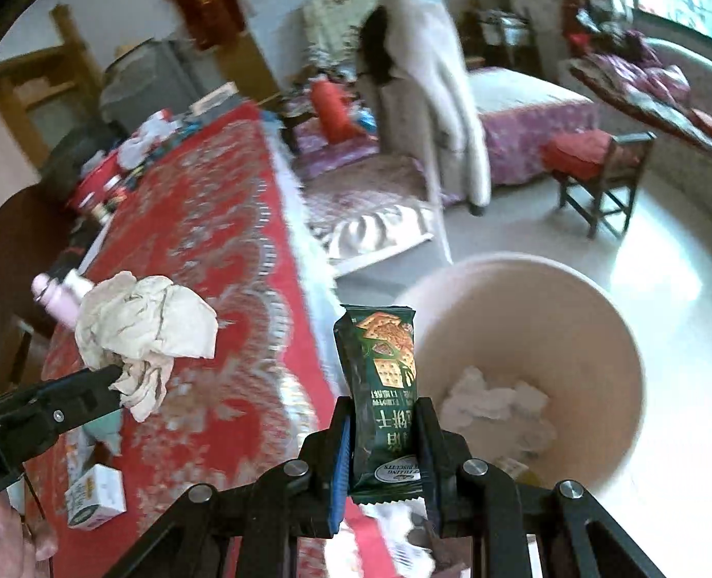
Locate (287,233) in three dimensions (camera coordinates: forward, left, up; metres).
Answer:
(0.428, 0.094, 0.078)

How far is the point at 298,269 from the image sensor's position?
37.8cm

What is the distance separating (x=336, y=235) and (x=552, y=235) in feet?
3.127

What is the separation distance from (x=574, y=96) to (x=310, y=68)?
202.5 centimetres

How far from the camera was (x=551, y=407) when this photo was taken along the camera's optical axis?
1.248 feet

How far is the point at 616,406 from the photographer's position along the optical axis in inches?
8.30

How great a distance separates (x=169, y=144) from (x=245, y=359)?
1150 mm

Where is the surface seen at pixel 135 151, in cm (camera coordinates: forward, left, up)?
(110.4, 101.3, 66.6)

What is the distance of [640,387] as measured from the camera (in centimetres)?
17.4

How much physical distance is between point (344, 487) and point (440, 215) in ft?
2.788

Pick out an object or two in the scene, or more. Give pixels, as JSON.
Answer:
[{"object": "pale floor", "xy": [683, 333]}]

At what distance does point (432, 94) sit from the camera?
529mm

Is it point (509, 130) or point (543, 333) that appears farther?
point (509, 130)

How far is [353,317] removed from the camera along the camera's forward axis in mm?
127

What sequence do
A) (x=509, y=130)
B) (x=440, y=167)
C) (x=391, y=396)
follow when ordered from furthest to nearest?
(x=509, y=130) > (x=440, y=167) > (x=391, y=396)

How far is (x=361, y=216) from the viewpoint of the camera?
33.19 inches

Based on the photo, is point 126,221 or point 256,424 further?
point 126,221

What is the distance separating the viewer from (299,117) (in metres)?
2.257
